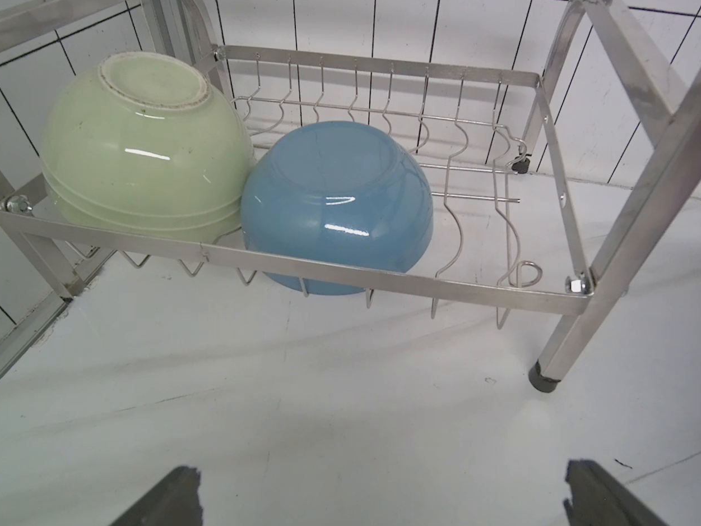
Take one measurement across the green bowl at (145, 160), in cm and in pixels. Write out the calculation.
True size ≈ 8.8 cm
Opposite edges: (135, 232), (162, 55)
Size in pixels = √((162 - 135)² + (232 - 55)²) = 179 px
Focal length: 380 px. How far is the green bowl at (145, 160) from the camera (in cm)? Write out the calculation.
Distance = focal length × true size / size in pixels = 380 × 8.8 / 179 = 18.7 cm
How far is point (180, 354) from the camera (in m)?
0.208
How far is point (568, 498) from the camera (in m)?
0.176
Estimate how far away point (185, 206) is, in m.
0.186
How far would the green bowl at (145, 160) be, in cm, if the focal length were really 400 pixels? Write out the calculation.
Distance = focal length × true size / size in pixels = 400 × 8.8 / 179 = 19.7 cm
